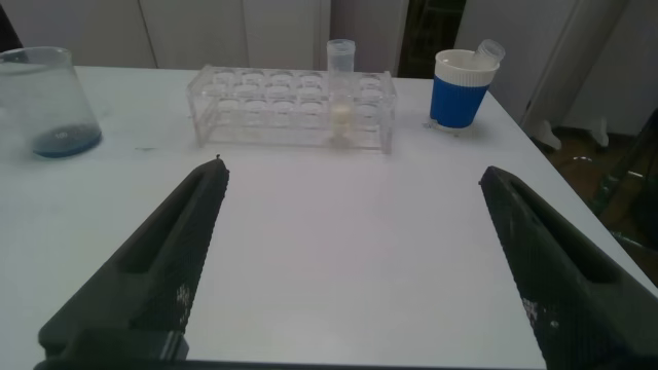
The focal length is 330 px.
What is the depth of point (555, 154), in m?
1.656
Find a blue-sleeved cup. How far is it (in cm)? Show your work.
Pixel: (465, 70)
Edge pixels: (460, 129), (468, 50)
Apparent size = sqrt((468 - 460)^2 + (129 - 50)^2) = 79 px
Real size: about 10.3 cm
Depth = focal length * real size / apparent size = 330 * 10.3 / 79 = 43.0 cm
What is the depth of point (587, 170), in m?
1.574
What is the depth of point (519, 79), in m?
1.459
